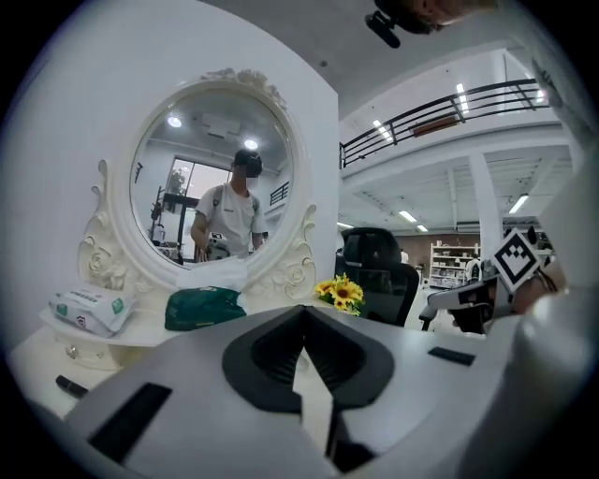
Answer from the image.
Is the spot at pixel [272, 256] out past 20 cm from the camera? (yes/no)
yes
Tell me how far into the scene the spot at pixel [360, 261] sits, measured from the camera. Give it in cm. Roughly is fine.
59 cm
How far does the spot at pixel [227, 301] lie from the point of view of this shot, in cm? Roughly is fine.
25 cm
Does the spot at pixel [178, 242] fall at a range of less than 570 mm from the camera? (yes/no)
yes
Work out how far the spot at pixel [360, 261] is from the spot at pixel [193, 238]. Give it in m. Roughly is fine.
0.61 m
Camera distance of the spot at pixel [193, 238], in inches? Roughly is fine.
12 in
